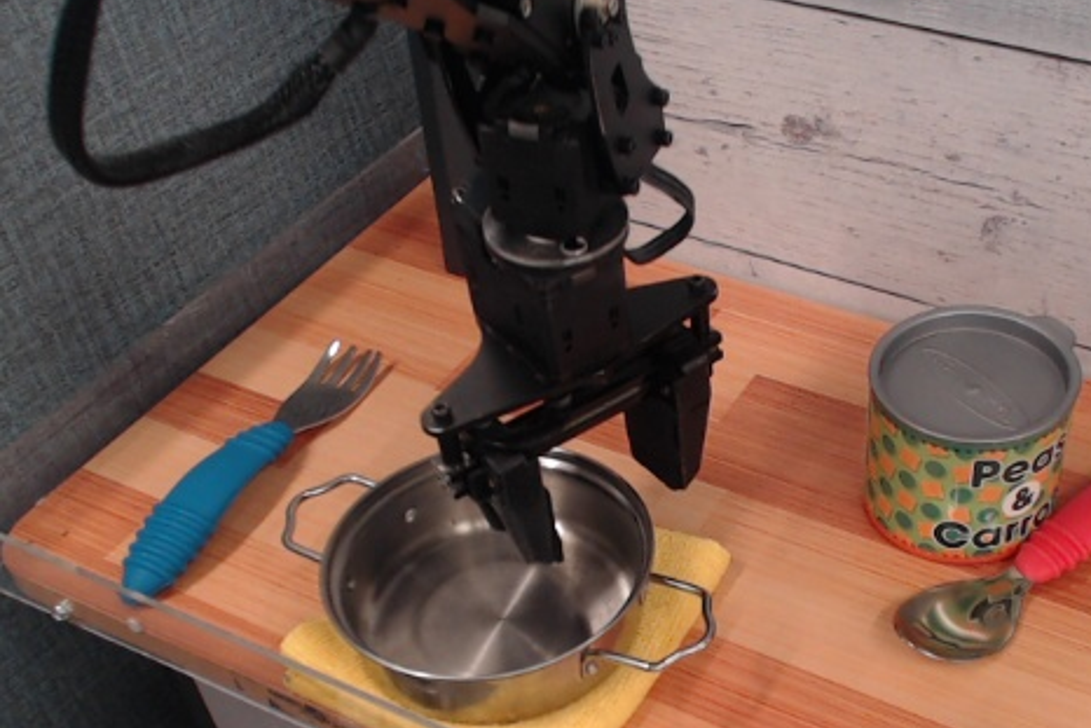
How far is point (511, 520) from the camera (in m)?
0.43
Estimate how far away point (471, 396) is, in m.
0.41
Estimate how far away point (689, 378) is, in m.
0.44
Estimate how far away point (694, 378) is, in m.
0.45
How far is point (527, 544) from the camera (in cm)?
43.7
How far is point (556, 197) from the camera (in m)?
0.37
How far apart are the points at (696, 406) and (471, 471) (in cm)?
7.7
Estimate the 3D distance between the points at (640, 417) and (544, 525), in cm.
5.7
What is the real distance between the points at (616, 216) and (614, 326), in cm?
3.5
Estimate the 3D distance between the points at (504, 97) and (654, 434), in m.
0.13
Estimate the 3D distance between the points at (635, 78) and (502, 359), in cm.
9.5
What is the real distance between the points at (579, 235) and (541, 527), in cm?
9.8
